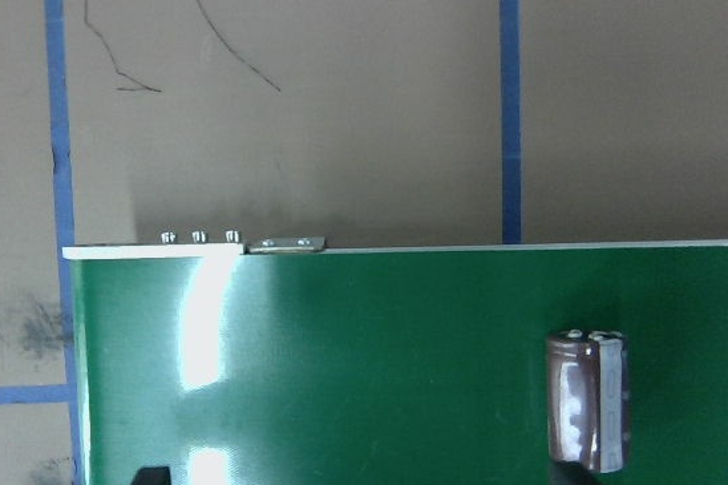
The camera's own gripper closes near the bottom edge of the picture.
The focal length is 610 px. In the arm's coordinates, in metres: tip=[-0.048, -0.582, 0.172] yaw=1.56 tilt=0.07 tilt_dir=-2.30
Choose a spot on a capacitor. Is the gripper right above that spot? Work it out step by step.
Capacitor: pixel (587, 364)
Where the gripper would land: (348, 373)
Offset right in the picture ≈ 0.097 m
Offset up in the picture ≈ 0.007 m
Picture right, in the arm's axes = (cos(yaw), sin(yaw)) = (cos(1.56), sin(1.56)) = (0.011, 1.000)
Picture up, in the arm's axes = (-sin(yaw), cos(yaw)) = (-1.000, 0.011)
Move = offset right × picture right + offset up × picture up = 0.097 × (0.011, 1.000) + 0.007 × (-1.000, 0.011) = (-0.006, 0.097) m
Target = tip + move = (-0.048, -0.582) + (-0.006, 0.097) = (-0.054, -0.485) m
Distance to move = √((-0.006)² + 0.097²) = 0.097 m
Lined up (within 0.02 m)? 0.097 ≥ 0.02, so no
